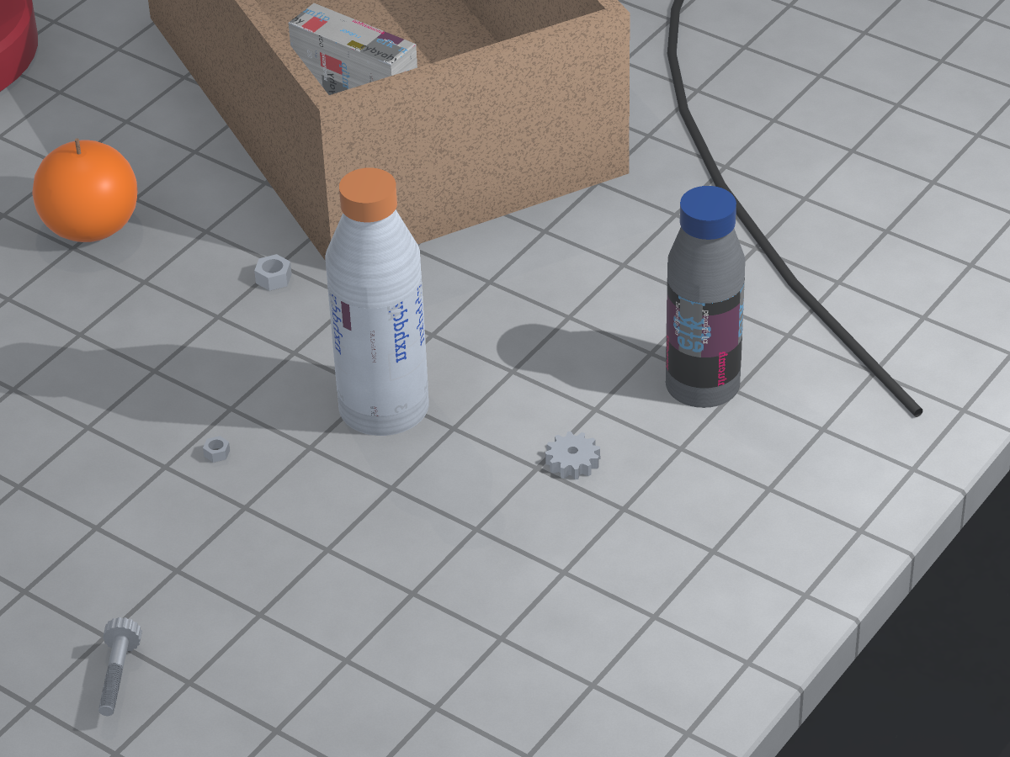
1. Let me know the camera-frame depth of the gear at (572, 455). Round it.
1.5 metres
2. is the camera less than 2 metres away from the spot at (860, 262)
Yes
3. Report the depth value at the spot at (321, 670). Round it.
1.4 metres
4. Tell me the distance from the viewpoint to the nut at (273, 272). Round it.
1.7 metres
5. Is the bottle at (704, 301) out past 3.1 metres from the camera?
No
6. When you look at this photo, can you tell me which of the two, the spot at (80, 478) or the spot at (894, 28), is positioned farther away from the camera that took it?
The spot at (894, 28)
